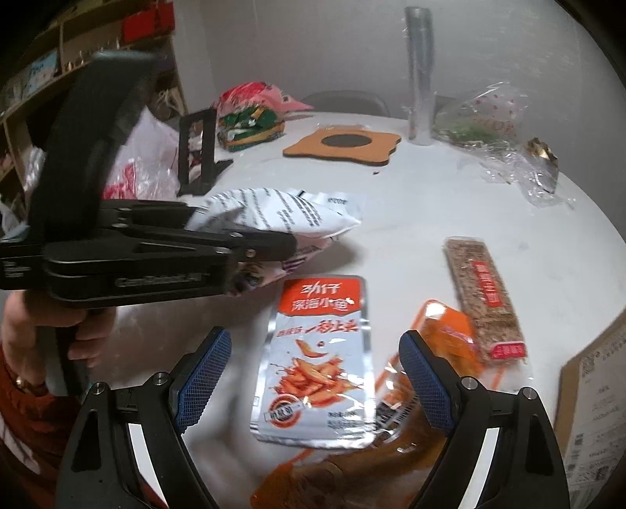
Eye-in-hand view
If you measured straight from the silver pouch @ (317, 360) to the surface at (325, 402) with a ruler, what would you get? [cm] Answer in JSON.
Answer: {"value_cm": 2.6}
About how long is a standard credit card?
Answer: A standard credit card is about 8.6 centimetres long.
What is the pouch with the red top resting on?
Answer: It is resting on the white table.
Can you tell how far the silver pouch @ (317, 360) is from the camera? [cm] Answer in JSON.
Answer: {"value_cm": 13.3}
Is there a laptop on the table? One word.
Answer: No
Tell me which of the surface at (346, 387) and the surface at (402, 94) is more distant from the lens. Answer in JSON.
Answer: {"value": "surface at (402, 94)"}
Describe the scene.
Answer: A white round table holds several packaged snacks, some crumpled plastic bags and an orange-brown mat with a dark centre. A black gripper at the left, with a person's hand by it, holds a white printed packet above the table. Cluttered shelves stand against the wall in the background.
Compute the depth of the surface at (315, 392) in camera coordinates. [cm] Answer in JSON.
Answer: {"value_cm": 12.0}
